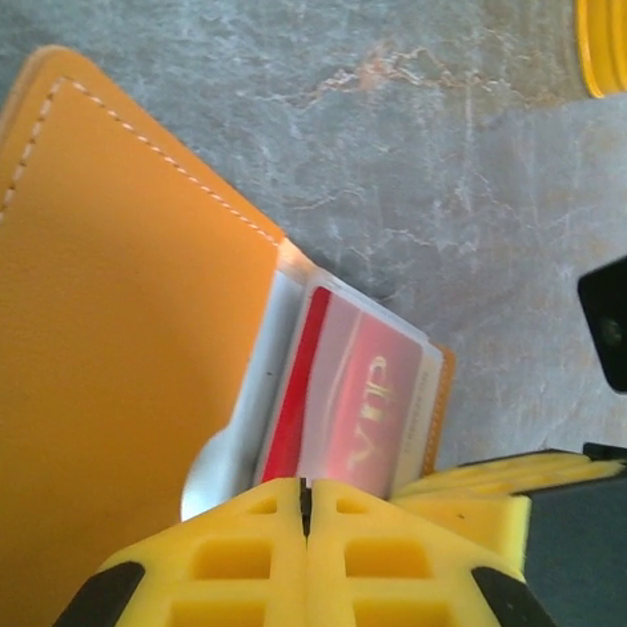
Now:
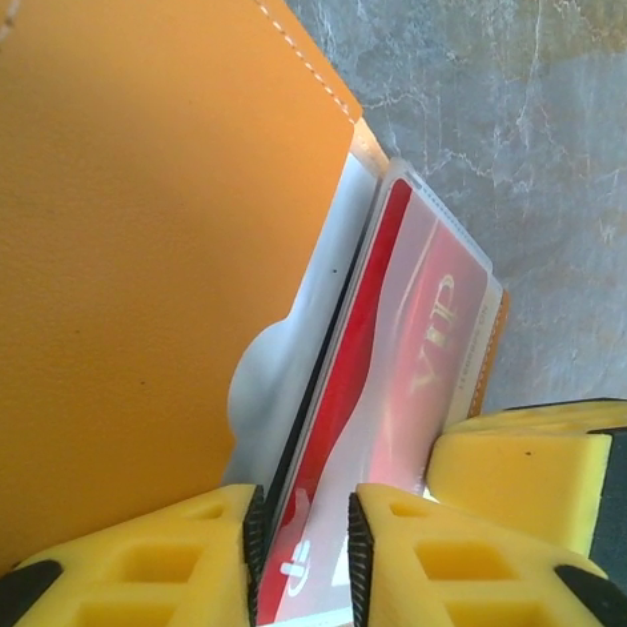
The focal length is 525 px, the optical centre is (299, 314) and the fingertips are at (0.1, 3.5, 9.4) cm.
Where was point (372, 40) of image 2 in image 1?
[307, 153]
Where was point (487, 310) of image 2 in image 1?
[428, 376]
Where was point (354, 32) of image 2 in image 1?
[290, 150]
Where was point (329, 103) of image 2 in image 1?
[254, 236]
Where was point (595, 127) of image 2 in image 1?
[539, 180]
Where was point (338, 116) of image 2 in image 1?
[263, 244]
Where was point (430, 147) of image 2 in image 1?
[371, 230]
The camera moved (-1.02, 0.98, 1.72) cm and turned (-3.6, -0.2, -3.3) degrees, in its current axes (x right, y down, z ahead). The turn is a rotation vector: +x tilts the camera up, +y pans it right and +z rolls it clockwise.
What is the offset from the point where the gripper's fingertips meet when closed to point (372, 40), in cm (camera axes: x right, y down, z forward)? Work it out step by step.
Same point in image 1: (307, 153)
Lens distortion: small
Corrected for the turn = (307, 153) rotated by (3.6, 0.2, 3.3) degrees = (319, 117)
Parallax in y = 117 - 40 = 77 px
Pixels from centre = 117 - 314 = -197 px
Depth = (focal length × move down - pixels from centre × move ahead) / parallax = (525 × 0.98 - (-197) × 1.72) / 77 = (514.5 - (-338.84)) / 77 = 853.34 / 77 = 11.1 cm
Right of the camera = (x - centre x) × depth / focal length = (372 - 299) × 11.1 / 525 = 1.5 cm
Down from the camera = (y - centre y) × depth / focal length = (40 - 314) × 11.1 / 525 = -5.8 cm
Offset = (right, down, depth) - fingertips = (1.5, -5.8, 11.1) - (0.1, 3.5, 9.4) = (1.4, -9.3, 1.7) cm
Would the fingertips close on that exact spot? no
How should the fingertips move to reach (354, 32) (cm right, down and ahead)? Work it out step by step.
Same point in image 1: (290, 150)
Lens distortion: small
Corrected for the turn = (290, 150) rotated by (3.6, 0.2, 3.3) degrees = (302, 113)
Parallax in y = 113 - 32 = 81 px
Pixels from centre = 113 - 314 = -201 px
Depth = (focal length × move down - pixels from centre × move ahead) / parallax = (525 × 0.98 - (-201) × 1.72) / 81 = (514.5 - (-345.72)) / 81 = 860.22 / 81 = 10.6 cm
Right of the camera = (x - centre x) × depth / focal length = (354 - 299) × 10.6 / 525 = 1.1 cm
Down from the camera = (y - centre y) × depth / focal length = (32 - 314) × 10.6 / 525 = -5.7 cm
Offset = (right, down, depth) - fingertips = (1.1, -5.7, 10.6) - (0.1, 3.5, 9.4) = (1.0, -9.2, 1.2) cm
Would the fingertips close on that exact spot? no
